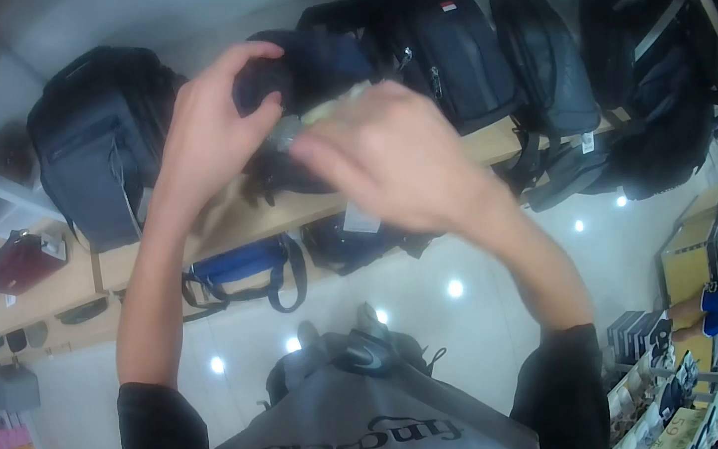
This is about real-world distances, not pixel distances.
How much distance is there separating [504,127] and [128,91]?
527 mm

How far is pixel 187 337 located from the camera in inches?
53.93

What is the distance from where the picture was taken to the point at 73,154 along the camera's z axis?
0.225 meters

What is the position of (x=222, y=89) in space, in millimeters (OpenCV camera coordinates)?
(-104, -110, 208)

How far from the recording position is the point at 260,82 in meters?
0.265

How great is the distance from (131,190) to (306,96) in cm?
21.5

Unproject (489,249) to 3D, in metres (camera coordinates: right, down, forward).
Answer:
(0.103, 0.018, 0.224)

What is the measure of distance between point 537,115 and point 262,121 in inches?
16.54

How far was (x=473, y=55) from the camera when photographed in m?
0.341

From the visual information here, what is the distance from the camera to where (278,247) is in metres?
0.759

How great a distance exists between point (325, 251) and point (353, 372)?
1.405 ft

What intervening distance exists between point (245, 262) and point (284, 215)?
0.387m

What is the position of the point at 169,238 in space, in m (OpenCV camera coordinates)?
(-0.156, 0.010, 0.218)

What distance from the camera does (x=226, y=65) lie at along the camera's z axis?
207 millimetres

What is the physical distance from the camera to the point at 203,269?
2.248ft

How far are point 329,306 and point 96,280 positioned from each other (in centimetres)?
116.6

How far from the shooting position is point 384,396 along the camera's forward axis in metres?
0.342

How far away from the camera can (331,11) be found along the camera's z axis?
0.361 meters
